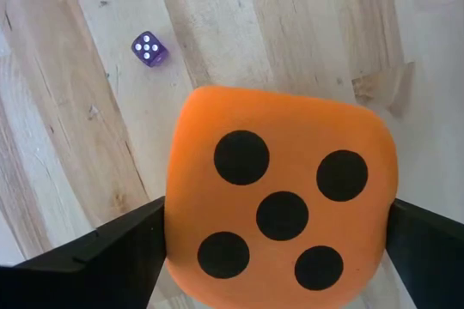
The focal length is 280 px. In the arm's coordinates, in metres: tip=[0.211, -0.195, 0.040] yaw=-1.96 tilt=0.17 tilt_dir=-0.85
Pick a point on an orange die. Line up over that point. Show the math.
Orange die: at (280, 218)
Where the gripper would land: (277, 205)
Offset right in the picture ≈ -0.002 m
Offset up in the picture ≈ 0.002 m
Picture right, in the arm's axes = (cos(yaw), sin(yaw)) = (cos(-1.96), sin(-1.96)) = (-0.379, -0.925)
Picture up, in the arm's axes = (-sin(yaw), cos(yaw)) = (0.925, -0.379)
Move = offset right * picture right + offset up * picture up = -0.002 * (-0.379, -0.925) + 0.002 * (0.925, -0.379) = (0.003, 0.001) m
Target = tip + move = (0.211, -0.195) + (0.003, 0.001) = (0.214, -0.194) m
Length of the move = sqrt(0.003^2 + 0.001^2) = 0.003 m
Lined up before the move (within 0.02 m)? 0.003 < 0.02, so yes
